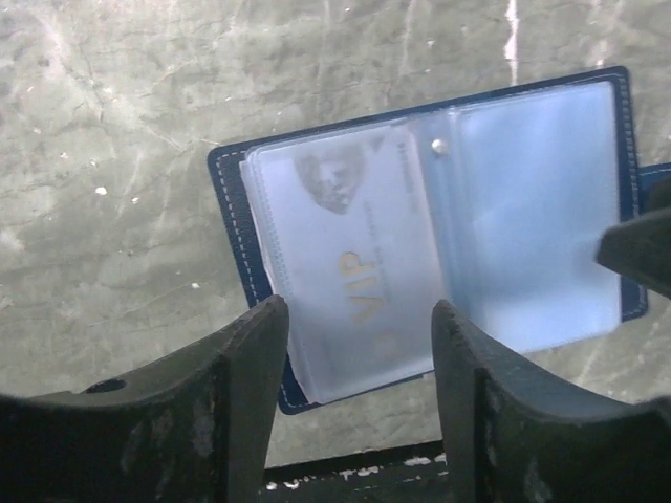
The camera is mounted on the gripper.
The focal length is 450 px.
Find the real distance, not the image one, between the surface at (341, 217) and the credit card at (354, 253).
1.4 cm
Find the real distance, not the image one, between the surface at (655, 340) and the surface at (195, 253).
20.1 cm
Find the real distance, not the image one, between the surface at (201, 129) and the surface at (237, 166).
1.7 cm
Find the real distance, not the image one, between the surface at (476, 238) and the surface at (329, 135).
6.5 cm
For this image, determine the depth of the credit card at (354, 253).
16.4 cm
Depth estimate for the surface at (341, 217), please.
16.0 cm
